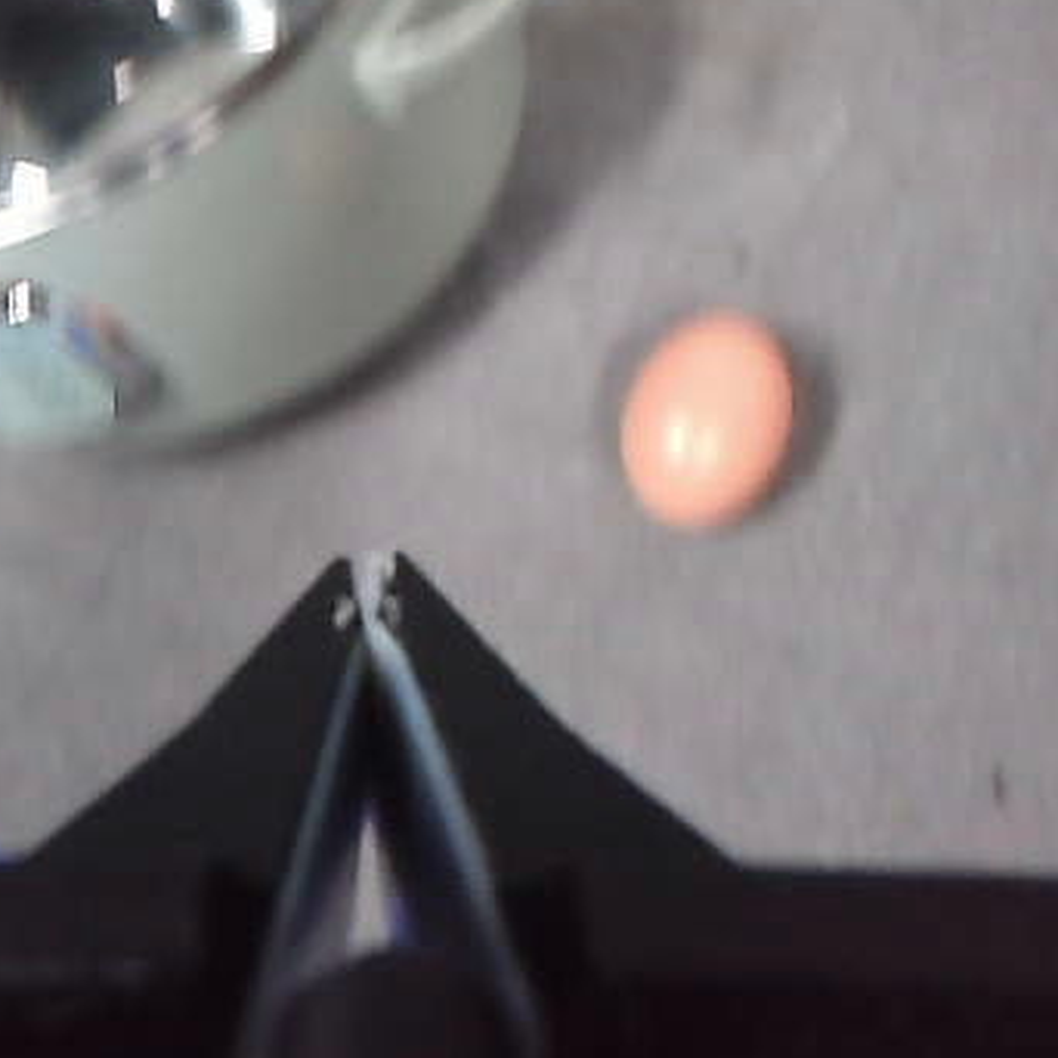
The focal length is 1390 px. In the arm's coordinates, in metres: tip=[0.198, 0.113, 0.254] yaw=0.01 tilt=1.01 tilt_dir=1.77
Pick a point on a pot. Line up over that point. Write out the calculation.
Pot: pixel (94, 35)
Where the gripper would land: (660, 1020)
Error right in the image: about -0.171 m
Error up in the image: about 0.337 m
Image right, in the arm's axes = (cos(yaw), sin(yaw)) = (cos(0.01), sin(0.01)) = (1.000, 0.010)
Image up, in the arm's axes = (-sin(yaw), cos(yaw)) = (-0.010, 1.000)
Move = error right * image right + error up * image up = -0.171 * (1.000, 0.010) + 0.337 * (-0.010, 1.000) = (-0.174, 0.335) m
Target = tip + move = (0.198, 0.113) + (-0.174, 0.335) = (0.024, 0.448) m
Length of the move = sqrt((-0.174)^2 + 0.335^2) = 0.377 m
Lined up before the move (within 0.02 m)? 0.377 >= 0.02, so no
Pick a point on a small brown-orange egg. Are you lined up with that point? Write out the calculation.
Small brown-orange egg: pixel (706, 419)
Where the gripper would land: (660, 1020)
Error right in the image: about 0.032 m
Error up in the image: about 0.135 m
Image right, in the arm's axes = (cos(yaw), sin(yaw)) = (cos(0.01), sin(0.01)) = (1.000, 0.010)
Image up, in the arm's axes = (-sin(yaw), cos(yaw)) = (-0.010, 1.000)
Move = error right * image right + error up * image up = 0.032 * (1.000, 0.010) + 0.135 * (-0.010, 1.000) = (0.031, 0.135) m
Target = tip + move = (0.198, 0.113) + (0.031, 0.135) = (0.229, 0.248) m
Length of the move = sqrt(0.031^2 + 0.135^2) = 0.139 m
Lined up (within 0.02 m)? 0.139 >= 0.02, so no
